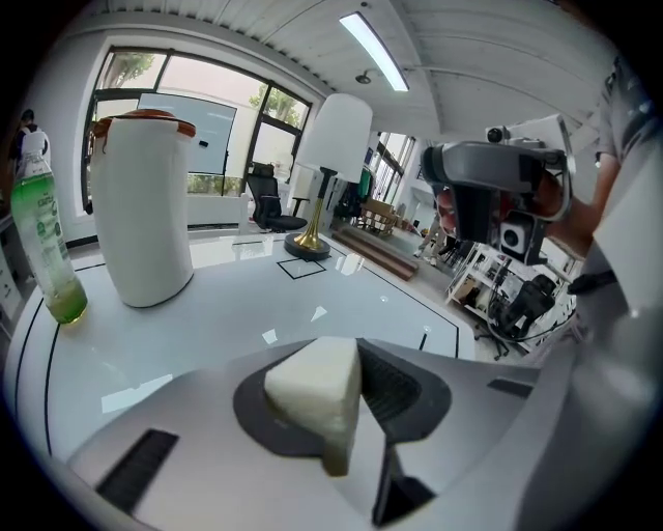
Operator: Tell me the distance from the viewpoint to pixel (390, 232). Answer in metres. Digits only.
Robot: 4.747
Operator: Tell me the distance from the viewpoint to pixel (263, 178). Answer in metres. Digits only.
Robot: 1.894
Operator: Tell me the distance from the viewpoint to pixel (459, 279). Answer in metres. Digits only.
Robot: 2.298
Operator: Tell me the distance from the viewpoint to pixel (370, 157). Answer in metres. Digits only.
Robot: 4.155
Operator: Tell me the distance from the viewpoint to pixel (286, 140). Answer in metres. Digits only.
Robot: 2.556
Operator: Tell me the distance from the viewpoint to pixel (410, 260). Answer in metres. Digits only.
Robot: 2.899
